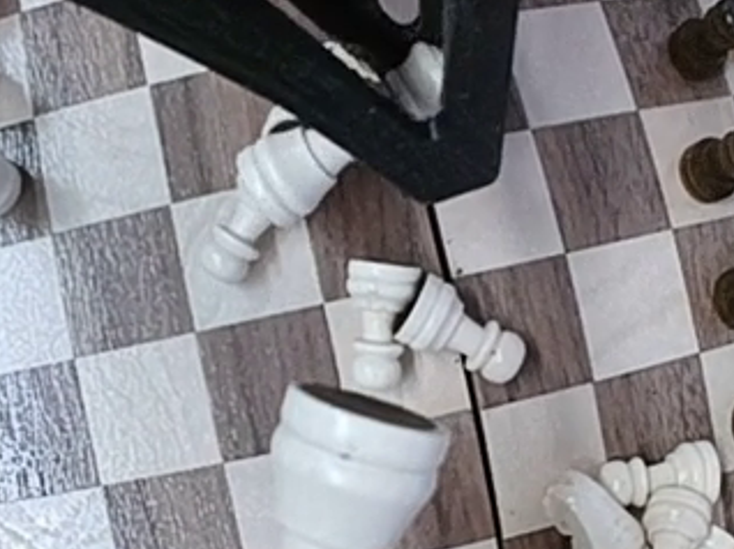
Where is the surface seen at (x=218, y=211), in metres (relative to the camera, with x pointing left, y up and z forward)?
(0.034, 0.015, 0.178)

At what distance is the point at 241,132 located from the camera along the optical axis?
0.181m

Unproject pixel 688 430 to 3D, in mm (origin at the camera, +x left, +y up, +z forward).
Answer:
(-80, -36, 179)

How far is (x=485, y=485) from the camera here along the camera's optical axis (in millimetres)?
174

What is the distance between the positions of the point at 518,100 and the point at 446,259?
43 mm

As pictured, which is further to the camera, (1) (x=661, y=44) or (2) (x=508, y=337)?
(1) (x=661, y=44)

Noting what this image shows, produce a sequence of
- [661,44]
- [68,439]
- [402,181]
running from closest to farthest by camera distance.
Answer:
[402,181] < [68,439] < [661,44]

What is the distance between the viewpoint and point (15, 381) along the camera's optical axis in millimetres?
171

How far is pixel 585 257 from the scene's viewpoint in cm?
18.2

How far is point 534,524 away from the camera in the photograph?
6.82 inches

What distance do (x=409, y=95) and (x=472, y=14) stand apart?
0.052 m

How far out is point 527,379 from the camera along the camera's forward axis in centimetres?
17.7

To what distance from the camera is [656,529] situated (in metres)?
0.160

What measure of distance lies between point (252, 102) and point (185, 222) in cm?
3.3

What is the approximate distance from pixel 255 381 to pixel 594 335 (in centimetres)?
8.0

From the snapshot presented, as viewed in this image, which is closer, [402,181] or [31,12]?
[402,181]

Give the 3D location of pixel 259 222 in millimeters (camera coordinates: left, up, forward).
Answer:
(23, 11, 169)

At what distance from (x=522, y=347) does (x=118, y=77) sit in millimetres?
114

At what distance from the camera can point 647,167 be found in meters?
0.186

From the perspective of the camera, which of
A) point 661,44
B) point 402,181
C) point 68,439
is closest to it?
point 402,181

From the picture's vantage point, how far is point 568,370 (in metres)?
0.178

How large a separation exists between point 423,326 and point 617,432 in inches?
2.22

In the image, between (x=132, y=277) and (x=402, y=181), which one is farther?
(x=132, y=277)
